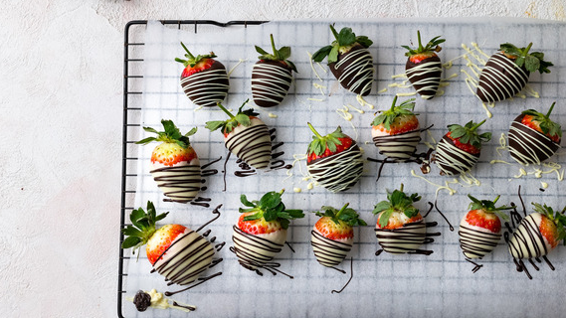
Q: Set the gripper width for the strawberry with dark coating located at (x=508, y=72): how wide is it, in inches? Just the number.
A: 1.5
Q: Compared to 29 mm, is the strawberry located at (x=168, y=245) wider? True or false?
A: True.
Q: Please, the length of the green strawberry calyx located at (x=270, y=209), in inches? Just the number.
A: 2.1
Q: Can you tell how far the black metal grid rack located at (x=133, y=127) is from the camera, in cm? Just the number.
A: 55.9
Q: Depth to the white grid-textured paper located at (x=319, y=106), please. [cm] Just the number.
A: 55.8
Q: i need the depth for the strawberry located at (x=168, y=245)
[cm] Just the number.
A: 52.9
